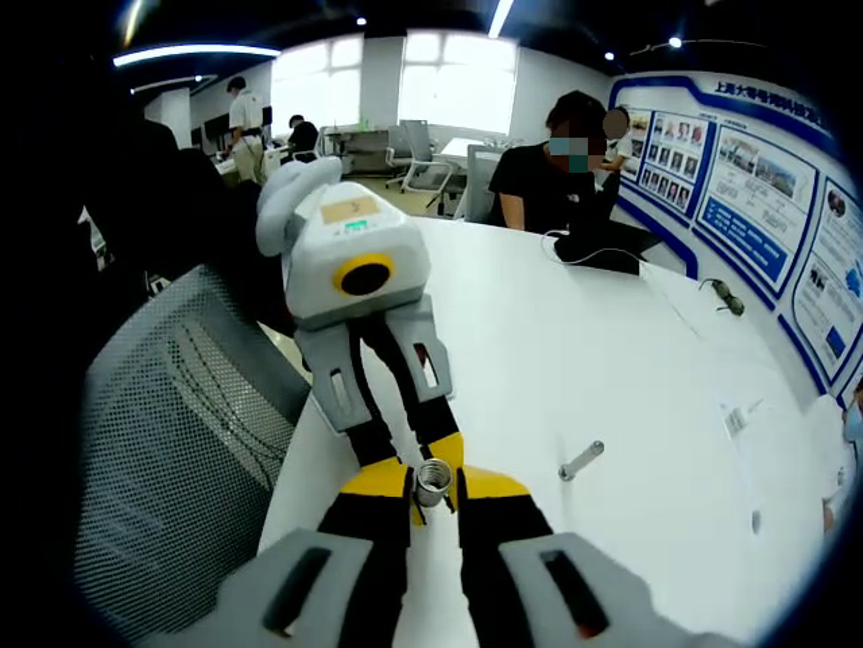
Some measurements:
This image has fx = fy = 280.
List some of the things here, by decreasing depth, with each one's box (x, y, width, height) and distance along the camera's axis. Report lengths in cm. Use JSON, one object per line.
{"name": "gray mesh chair", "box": [384, 126, 29, 60], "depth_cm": 326.9}
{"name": "gray mesh chair", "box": [293, 127, 33, 36], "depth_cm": 278.5}
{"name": "gray mesh chair", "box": [400, 120, 53, 85], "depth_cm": 210.3}
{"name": "white office desk", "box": [436, 138, 48, 29], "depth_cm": 176.6}
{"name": "gray mesh chair", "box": [463, 144, 40, 80], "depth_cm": 102.0}
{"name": "silver metal bolt", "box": [558, 440, 46, 41], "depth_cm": 20.9}

